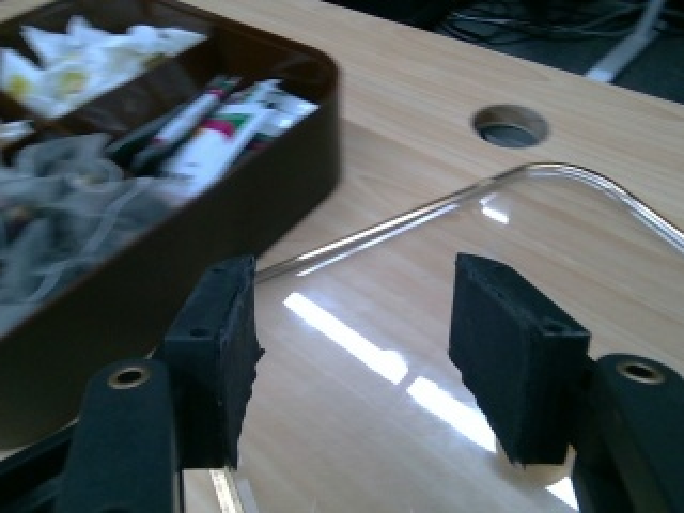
- If I'm looking through this camera, how far away is the spot at pixel (332, 54)? I need it in centimeters. Roughly is fine.
- 39 cm
- As seen in the photo, which lies farther from the camera: the spot at pixel (56, 283) or the spot at pixel (608, 65)?
- the spot at pixel (608, 65)
- From where this photo was taken, how far away is the spot at pixel (182, 140)? I need it in centimeters. Roughly is fine.
- 25 cm
